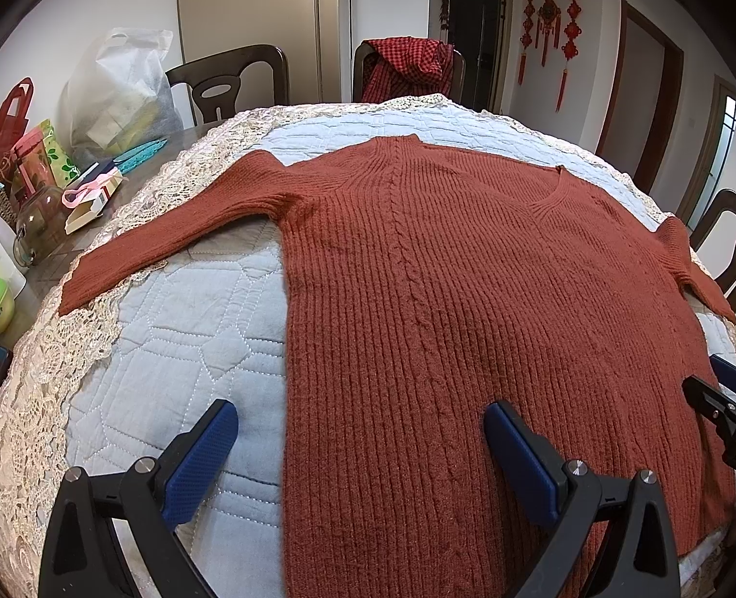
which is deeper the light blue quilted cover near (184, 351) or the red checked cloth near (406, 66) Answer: the red checked cloth
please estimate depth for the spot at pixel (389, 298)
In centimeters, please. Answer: 13.8 cm
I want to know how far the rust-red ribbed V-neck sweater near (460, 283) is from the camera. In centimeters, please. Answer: 14.6 cm
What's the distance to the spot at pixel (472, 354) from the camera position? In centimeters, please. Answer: 11.8 cm
